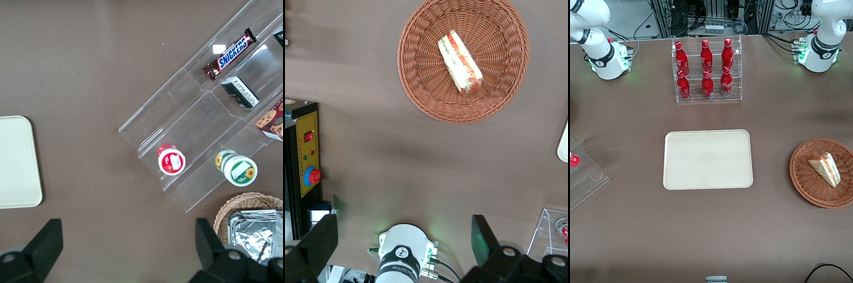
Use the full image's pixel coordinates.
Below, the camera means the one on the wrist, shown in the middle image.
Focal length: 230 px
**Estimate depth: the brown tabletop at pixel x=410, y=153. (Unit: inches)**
The brown tabletop at pixel x=410, y=153 sits about 26.3in away.

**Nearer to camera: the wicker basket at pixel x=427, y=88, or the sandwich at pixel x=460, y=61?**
That's the sandwich.

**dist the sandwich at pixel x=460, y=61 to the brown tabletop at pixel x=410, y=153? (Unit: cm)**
Straight line: 29.7cm.

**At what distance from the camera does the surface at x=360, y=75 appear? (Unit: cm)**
Depth: 60.9cm.

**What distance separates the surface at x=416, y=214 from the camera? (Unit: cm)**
The depth is 73.9cm.

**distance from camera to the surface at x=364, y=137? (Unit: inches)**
Close to 26.2in.

